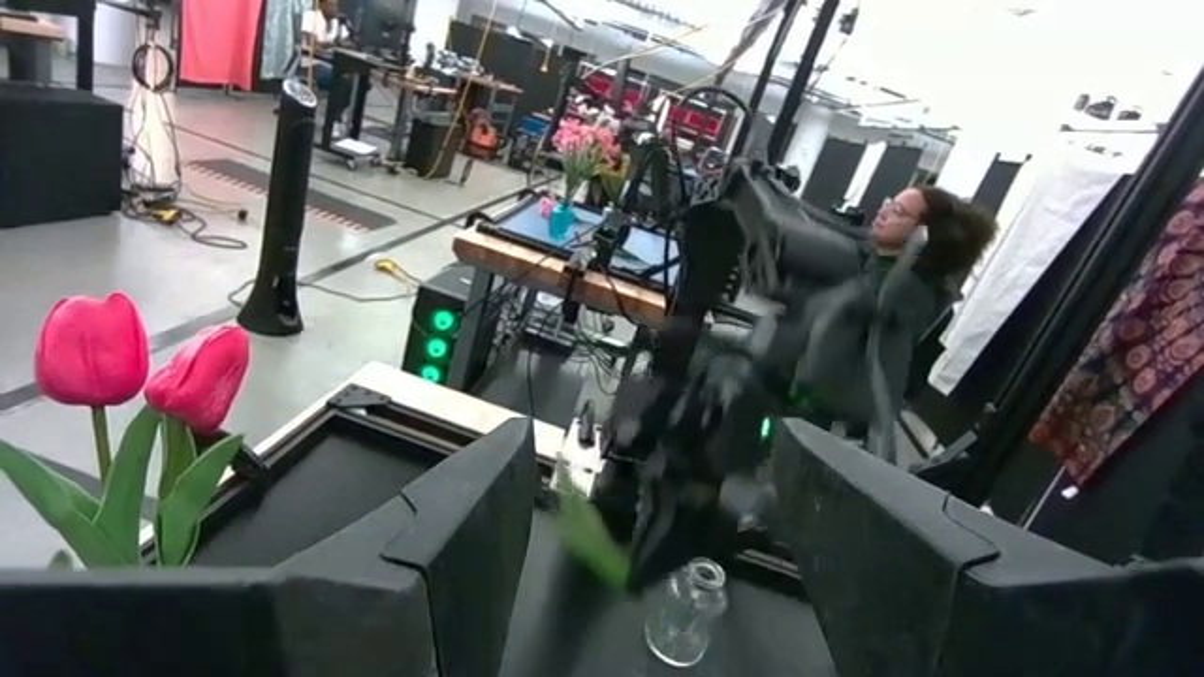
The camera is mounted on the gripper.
<question>Would the leaf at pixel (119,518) survive a crop that discards the left half of the image?</question>
<answer>no</answer>
<question>Which way should the leaf be pushed to move it toward the nearest side edge of the photo, left or right?</question>
<answer>left</answer>
